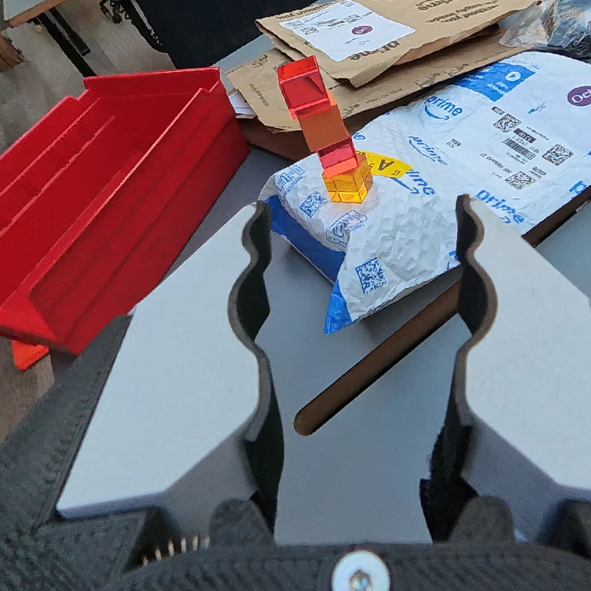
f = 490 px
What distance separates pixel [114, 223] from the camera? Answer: 43.5 centimetres.
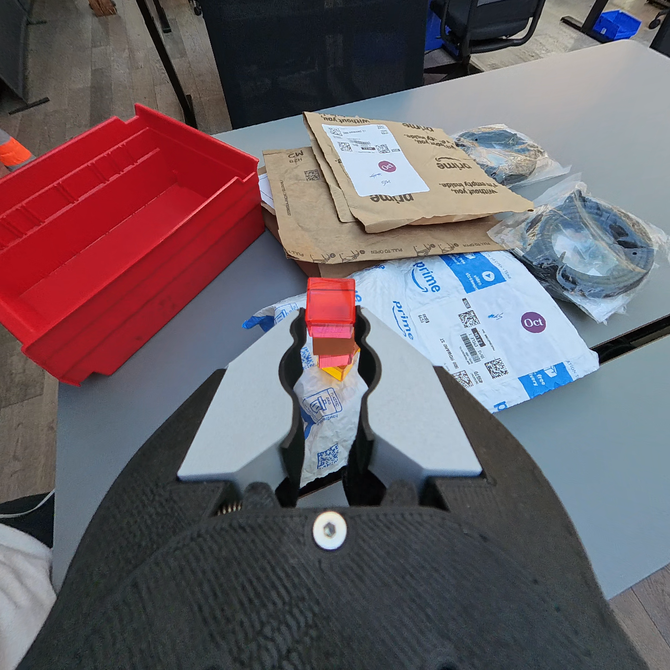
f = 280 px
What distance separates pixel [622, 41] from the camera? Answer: 64.4 centimetres.
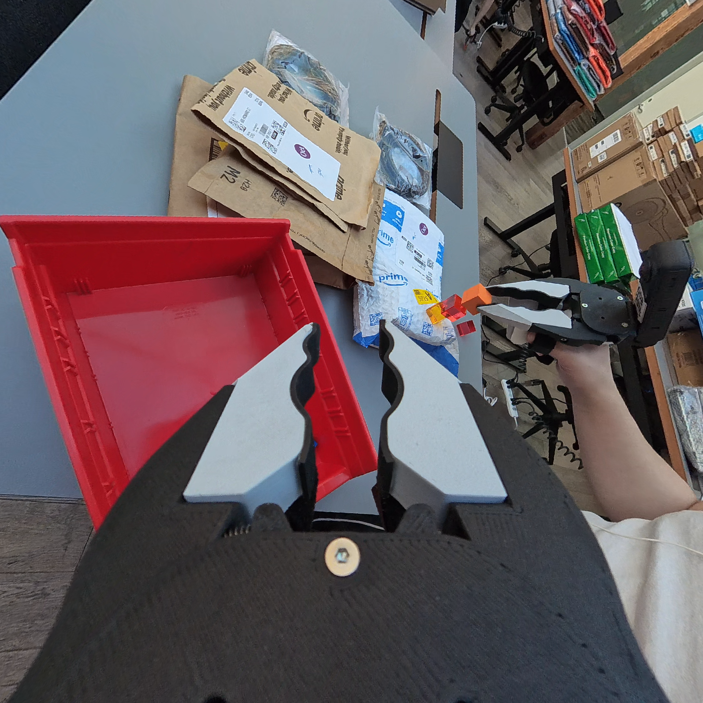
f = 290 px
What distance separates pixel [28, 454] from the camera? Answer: 24.0 centimetres.
